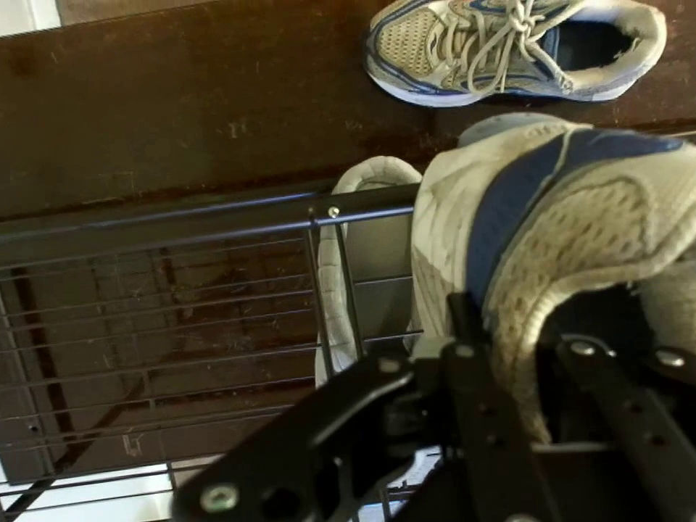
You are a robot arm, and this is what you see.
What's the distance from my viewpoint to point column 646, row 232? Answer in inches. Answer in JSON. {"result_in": 4.4}
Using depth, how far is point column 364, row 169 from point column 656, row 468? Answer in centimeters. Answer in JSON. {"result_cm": 32.8}
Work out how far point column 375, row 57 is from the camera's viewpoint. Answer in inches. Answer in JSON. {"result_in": 19.2}
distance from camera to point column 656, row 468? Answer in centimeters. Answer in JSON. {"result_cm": 7.5}
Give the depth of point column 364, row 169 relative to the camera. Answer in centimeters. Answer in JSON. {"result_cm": 38.7}
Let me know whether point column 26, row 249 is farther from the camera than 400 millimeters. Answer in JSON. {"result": false}
